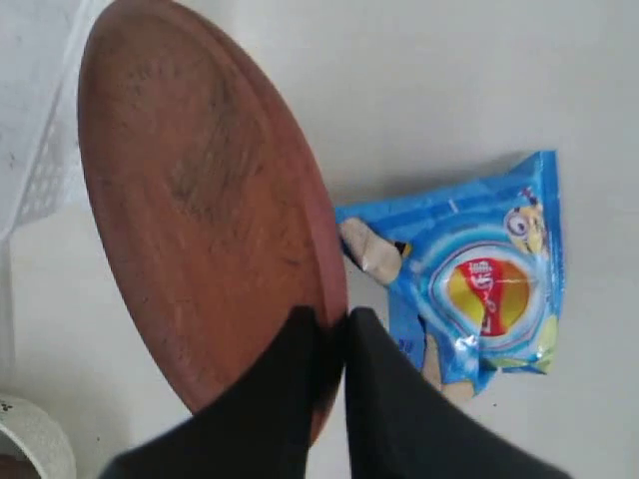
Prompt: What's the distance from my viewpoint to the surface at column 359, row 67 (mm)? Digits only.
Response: 266

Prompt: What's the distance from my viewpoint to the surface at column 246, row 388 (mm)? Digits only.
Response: 79

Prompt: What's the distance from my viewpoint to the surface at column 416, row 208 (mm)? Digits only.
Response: 223

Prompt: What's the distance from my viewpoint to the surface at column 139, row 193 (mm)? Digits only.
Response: 174

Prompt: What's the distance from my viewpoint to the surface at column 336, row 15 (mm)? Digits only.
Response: 265

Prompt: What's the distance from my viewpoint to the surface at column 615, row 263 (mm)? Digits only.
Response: 263

